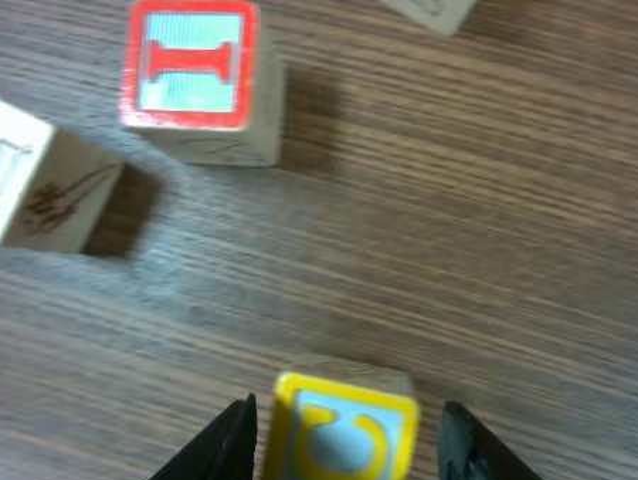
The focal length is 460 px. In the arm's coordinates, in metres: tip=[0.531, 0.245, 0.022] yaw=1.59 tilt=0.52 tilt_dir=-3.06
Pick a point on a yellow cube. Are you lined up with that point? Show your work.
Yellow cube: at (343, 432)
Spot straight below the gripper: (346, 423)
Offset right in the picture ~ -0.001 m
Offset up in the picture ~ -0.001 m
Picture right, in the arm's axes = (cos(yaw), sin(yaw)) = (cos(1.59), sin(1.59)) = (-0.019, 1.000)
Picture up, in the arm's axes = (-sin(yaw), cos(yaw)) = (-1.000, -0.019)
Move = offset right * picture right + offset up * picture up = -0.001 * (-0.019, 1.000) + (-0.001) * (-1.000, -0.019) = (0.001, -0.001) m
New position = tip + move = (0.531, 0.245) + (0.001, -0.001) = (0.532, 0.244) m
Length of the move = sqrt(0.001**2 + (-0.001)**2) = 0.001 m
Lined up (within 0.02 m)? 0.001 < 0.02, so yes
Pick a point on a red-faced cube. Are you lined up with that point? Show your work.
Red-faced cube: at (202, 104)
Spot straight below the gripper: (346, 423)
Offset right in the picture ~ -0.032 m
Offset up in the picture ~ 0.068 m
Picture right, in the arm's axes = (cos(yaw), sin(yaw)) = (cos(1.59), sin(1.59)) = (-0.019, 1.000)
Picture up, in the arm's axes = (-sin(yaw), cos(yaw)) = (-1.000, -0.019)
Move = offset right * picture right + offset up * picture up = -0.032 * (-0.019, 1.000) + 0.068 * (-1.000, -0.019) = (-0.067, -0.033) m
New position = tip + move = (0.531, 0.245) + (-0.067, -0.033) = (0.464, 0.212) m
Length of the move = sqrt((-0.067)**2 + (-0.033)**2) = 0.075 m
Lined up (within 0.02 m)? 0.075 >= 0.02, so no
